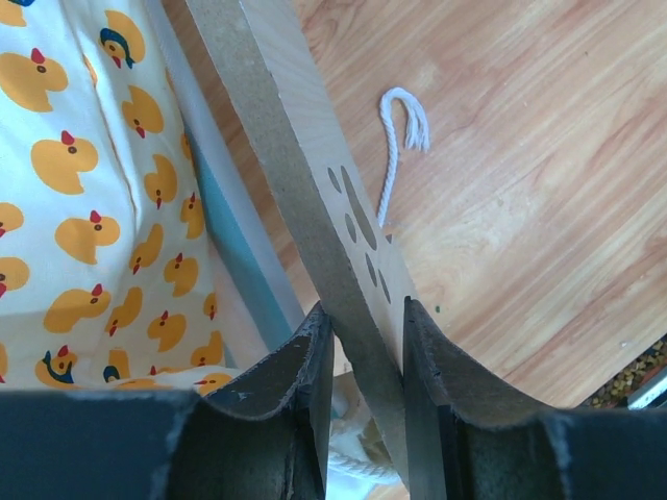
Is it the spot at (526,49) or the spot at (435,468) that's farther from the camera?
spot at (526,49)

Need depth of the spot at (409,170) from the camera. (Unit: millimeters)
330

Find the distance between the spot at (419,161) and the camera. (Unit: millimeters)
328

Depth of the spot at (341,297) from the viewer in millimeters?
123

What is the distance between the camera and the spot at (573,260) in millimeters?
343

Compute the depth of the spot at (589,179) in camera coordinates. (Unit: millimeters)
329

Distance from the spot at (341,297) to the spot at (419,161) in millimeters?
228

